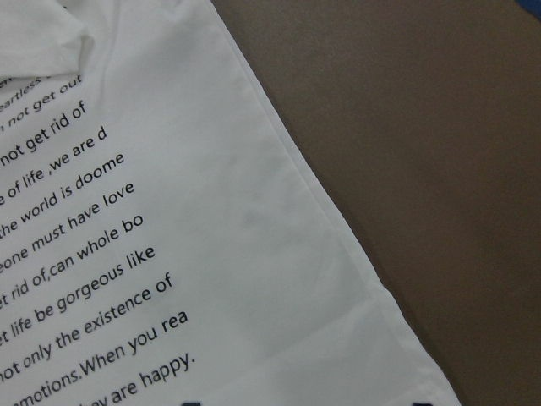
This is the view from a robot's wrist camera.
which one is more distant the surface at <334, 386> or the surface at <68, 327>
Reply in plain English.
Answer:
Farther: the surface at <68, 327>
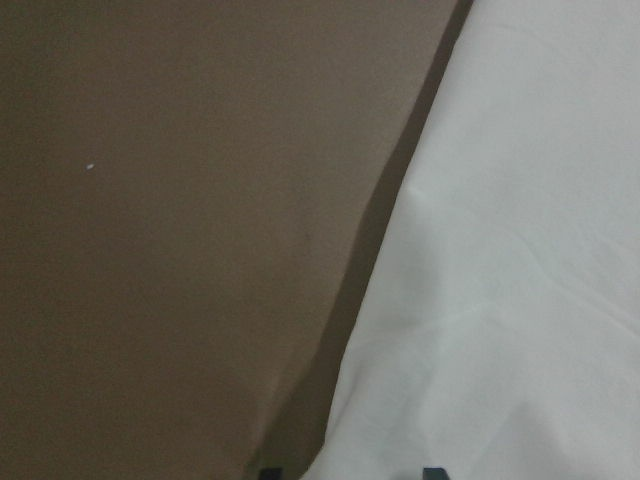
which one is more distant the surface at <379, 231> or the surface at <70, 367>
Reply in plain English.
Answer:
Farther: the surface at <379, 231>
